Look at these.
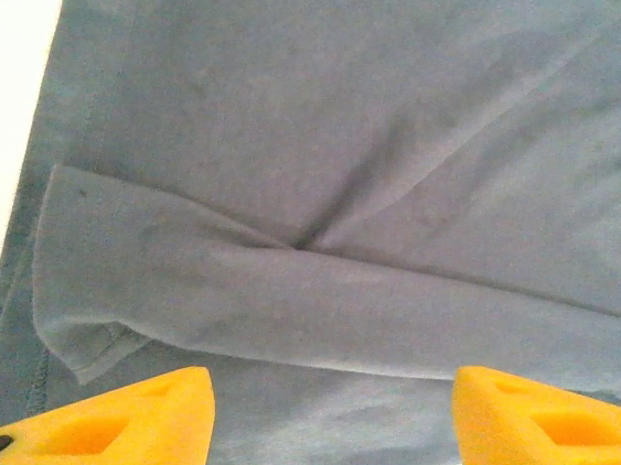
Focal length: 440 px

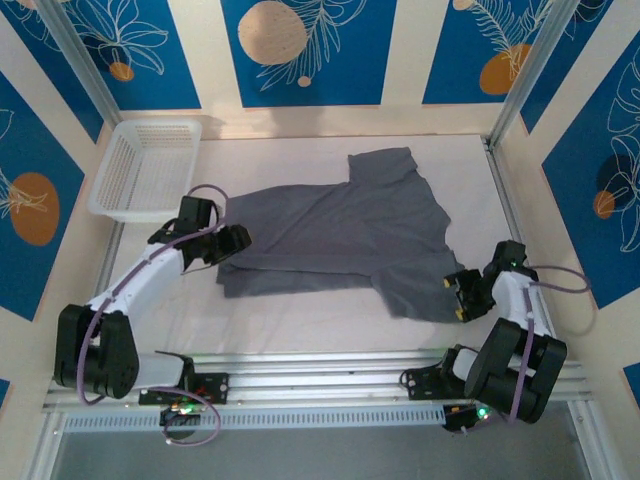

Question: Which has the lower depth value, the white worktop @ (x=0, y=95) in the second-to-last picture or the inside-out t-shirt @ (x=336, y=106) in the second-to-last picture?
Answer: Weighing the white worktop @ (x=0, y=95) in the second-to-last picture against the inside-out t-shirt @ (x=336, y=106) in the second-to-last picture for camera distance, the nearer is the white worktop.

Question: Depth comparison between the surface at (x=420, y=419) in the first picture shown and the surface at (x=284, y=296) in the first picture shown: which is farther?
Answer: Between the surface at (x=420, y=419) in the first picture shown and the surface at (x=284, y=296) in the first picture shown, the more distant from the lens is the surface at (x=420, y=419) in the first picture shown.

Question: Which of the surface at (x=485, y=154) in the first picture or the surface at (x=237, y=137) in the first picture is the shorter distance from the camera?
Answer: Depth-wise, of the surface at (x=485, y=154) in the first picture and the surface at (x=237, y=137) in the first picture, the nearer is the surface at (x=237, y=137) in the first picture.

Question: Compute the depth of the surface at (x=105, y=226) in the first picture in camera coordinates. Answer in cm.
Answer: The photo places the surface at (x=105, y=226) in the first picture at a depth of 15.9 cm.

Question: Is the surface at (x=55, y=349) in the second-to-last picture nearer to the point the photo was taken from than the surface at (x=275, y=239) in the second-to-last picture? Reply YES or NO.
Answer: YES.

